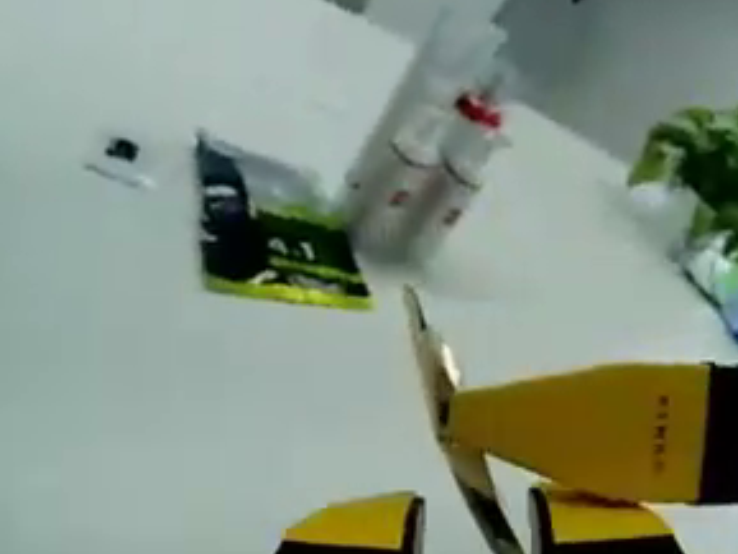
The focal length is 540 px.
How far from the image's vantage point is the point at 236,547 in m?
0.20

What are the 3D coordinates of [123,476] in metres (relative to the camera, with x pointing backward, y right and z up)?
(-0.193, -0.102, -0.079)

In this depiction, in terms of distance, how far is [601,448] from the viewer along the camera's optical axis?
82 millimetres

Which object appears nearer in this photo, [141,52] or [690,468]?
[690,468]

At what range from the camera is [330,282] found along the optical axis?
352 millimetres

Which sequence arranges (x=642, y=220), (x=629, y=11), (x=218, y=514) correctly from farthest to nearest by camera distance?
1. (x=629, y=11)
2. (x=642, y=220)
3. (x=218, y=514)

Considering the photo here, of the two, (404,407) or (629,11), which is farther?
(629,11)

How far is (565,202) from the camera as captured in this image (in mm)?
817

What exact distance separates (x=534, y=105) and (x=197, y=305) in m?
3.21

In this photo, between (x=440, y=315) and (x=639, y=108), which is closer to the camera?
(x=440, y=315)

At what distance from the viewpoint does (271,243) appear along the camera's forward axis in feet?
1.14

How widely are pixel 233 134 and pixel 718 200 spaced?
0.91 meters

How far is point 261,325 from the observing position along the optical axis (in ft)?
0.98

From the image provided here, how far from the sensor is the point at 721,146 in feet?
2.85

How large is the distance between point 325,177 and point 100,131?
198 mm

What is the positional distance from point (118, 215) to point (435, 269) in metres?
0.25

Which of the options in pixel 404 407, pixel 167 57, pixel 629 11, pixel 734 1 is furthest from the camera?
pixel 629 11

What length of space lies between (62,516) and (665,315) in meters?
0.73

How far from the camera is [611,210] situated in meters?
0.97

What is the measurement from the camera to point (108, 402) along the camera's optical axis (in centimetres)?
21.4

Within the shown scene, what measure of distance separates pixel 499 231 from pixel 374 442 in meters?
0.36

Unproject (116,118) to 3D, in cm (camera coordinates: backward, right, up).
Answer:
(-36.3, -19.4, 11.2)

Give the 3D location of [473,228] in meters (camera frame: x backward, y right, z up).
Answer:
(-0.548, 0.107, 0.050)
